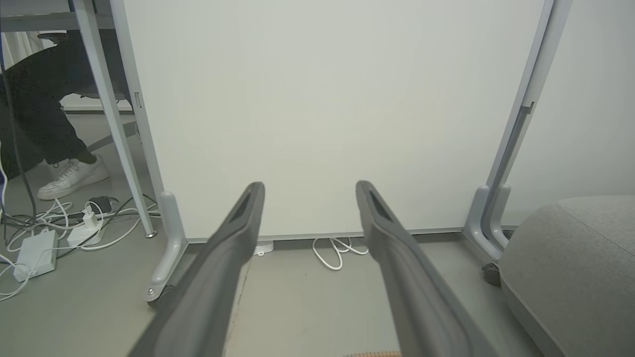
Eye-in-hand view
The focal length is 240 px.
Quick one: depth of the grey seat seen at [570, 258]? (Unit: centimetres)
43
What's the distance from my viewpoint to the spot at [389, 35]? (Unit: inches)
22
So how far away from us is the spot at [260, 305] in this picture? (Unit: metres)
0.63
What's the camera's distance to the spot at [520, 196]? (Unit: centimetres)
79
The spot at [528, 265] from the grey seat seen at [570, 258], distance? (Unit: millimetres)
96
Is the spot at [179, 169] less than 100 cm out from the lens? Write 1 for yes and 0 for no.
1
